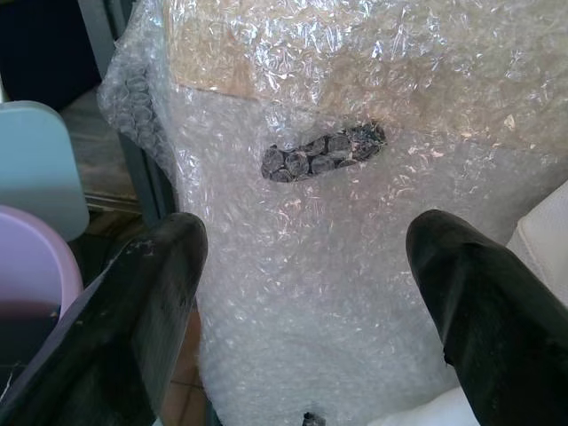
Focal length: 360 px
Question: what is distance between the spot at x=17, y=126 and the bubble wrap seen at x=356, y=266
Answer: Straight line: 416 mm.

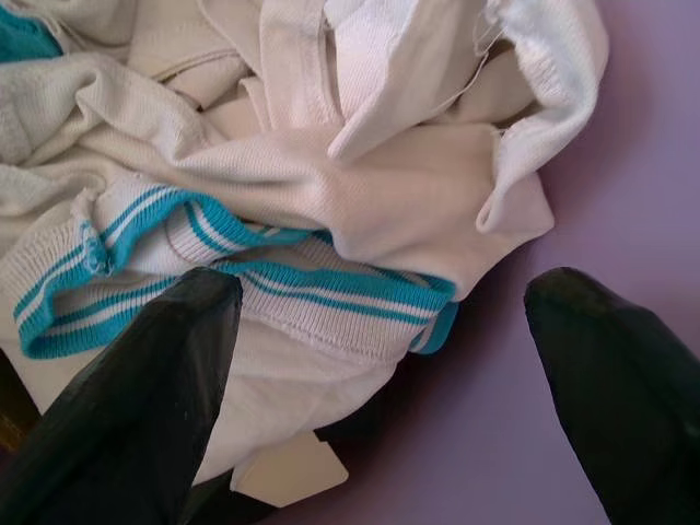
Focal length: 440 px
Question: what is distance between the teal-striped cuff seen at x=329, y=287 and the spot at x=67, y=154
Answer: Straight line: 94 mm.

